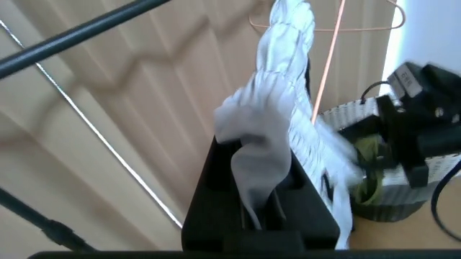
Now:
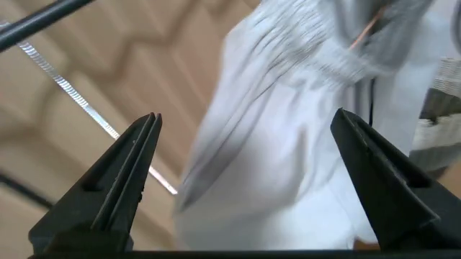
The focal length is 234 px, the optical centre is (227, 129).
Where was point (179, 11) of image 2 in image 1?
[188, 32]
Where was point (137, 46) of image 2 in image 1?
[143, 62]
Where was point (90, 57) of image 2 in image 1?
[96, 70]
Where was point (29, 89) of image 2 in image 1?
[32, 99]
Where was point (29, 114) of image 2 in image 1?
[28, 122]
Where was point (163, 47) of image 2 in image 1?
[168, 64]
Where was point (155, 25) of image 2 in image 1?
[163, 44]
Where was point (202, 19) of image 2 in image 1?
[209, 41]
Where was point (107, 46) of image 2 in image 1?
[114, 61]
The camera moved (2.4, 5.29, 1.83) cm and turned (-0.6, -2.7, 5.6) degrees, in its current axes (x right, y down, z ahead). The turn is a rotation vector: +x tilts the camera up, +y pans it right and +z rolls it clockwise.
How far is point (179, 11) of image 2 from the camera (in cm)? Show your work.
Same point in image 1: (188, 32)
Lens distortion: small
Without the rotation = (188, 32) rotated by (0.6, 2.7, -5.6) degrees = (190, 34)
Parallax in y = 34 - 11 = 23 px
Pixels from centre = 34 - 129 = -95 px
Depth = (focal length × move down - pixels from centre × move ahead) / parallax = (234 × 5.29 - (-95) × 1.83) / 23 = (1237.86 - (-173.85)) / 23 = 1411.71 / 23 = 61.4 cm
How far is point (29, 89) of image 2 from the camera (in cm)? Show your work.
Same point in image 1: (32, 99)
Lens distortion: small
Without the rotation = (32, 99) rotated by (0.6, 2.7, -5.6) degrees = (48, 116)
Parallax in y = 116 - 89 = 27 px
Pixels from centre = 116 - 129 = -13 px
Depth = (focal length × move down - pixels from centre × move ahead) / parallax = (234 × 5.29 - (-13) × 1.83) / 27 = (1237.86 - (-23.79)) / 27 = 1261.65 / 27 = 46.7 cm
